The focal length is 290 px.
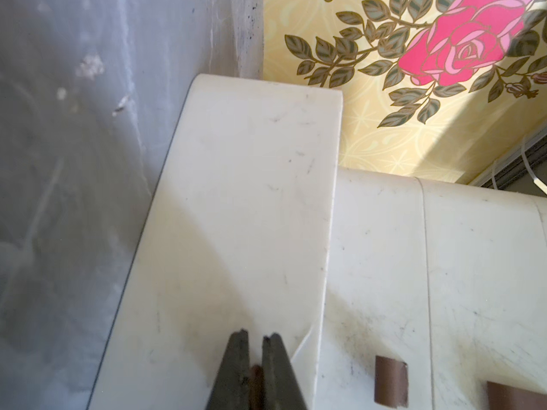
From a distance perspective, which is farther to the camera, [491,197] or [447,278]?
[491,197]

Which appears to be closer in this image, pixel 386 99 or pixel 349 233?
pixel 349 233

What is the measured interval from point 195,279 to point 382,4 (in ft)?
1.127

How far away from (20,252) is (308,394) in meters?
0.089

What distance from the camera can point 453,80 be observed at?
1.271 ft

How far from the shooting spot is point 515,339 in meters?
0.185

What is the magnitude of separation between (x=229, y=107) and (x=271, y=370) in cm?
10.3

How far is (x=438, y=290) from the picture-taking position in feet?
0.639

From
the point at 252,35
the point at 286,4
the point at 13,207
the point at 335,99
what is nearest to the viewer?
the point at 13,207

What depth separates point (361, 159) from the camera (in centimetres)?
55.0

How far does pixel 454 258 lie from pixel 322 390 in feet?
0.377

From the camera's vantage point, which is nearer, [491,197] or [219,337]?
[219,337]

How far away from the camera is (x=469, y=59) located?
35.9 cm

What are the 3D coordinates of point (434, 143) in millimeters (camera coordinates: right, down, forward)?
(259, -96, 488)

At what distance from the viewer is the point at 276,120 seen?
0.132 meters

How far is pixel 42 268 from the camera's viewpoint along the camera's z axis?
6.9 centimetres

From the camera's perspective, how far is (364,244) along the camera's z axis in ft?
0.674

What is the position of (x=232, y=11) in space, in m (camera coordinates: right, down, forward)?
(-0.029, -0.125, 0.190)

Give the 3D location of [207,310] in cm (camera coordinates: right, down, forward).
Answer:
(-2.4, 3.5, 10.6)

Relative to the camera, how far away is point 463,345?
0.184 metres

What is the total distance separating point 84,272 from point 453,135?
1.715ft

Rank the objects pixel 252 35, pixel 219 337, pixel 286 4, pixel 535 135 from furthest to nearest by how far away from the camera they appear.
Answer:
pixel 535 135, pixel 286 4, pixel 252 35, pixel 219 337

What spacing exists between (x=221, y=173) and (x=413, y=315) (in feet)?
0.483
